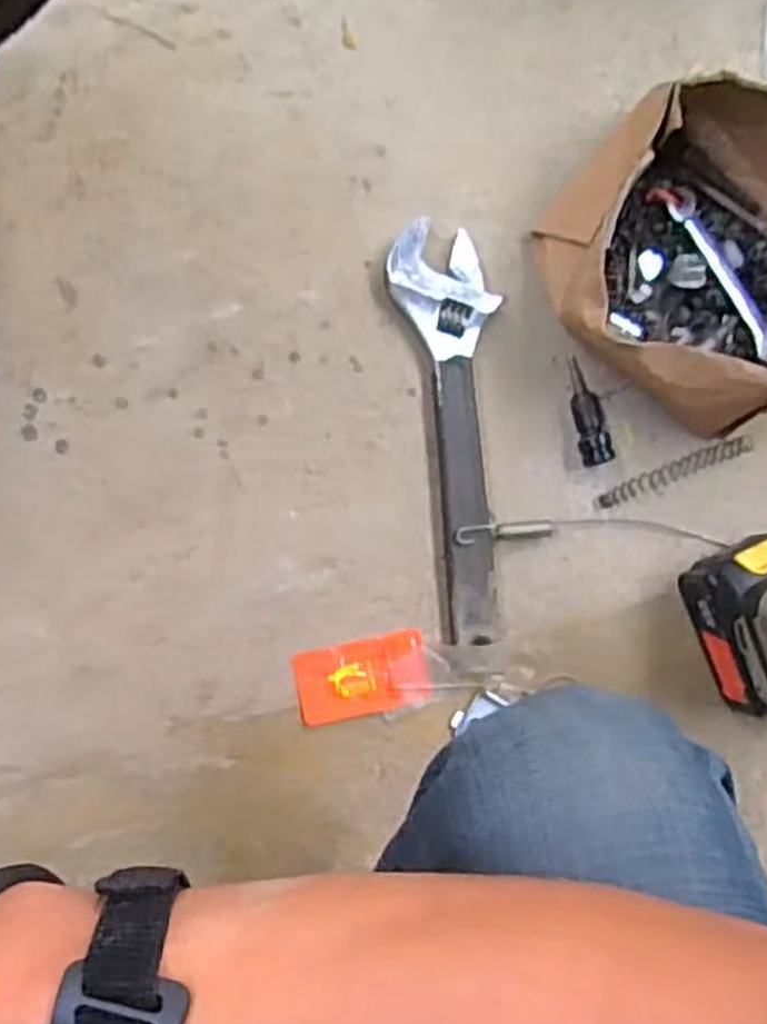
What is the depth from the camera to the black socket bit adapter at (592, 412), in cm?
61.2
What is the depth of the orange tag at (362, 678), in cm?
61.0
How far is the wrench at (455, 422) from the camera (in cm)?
59.9
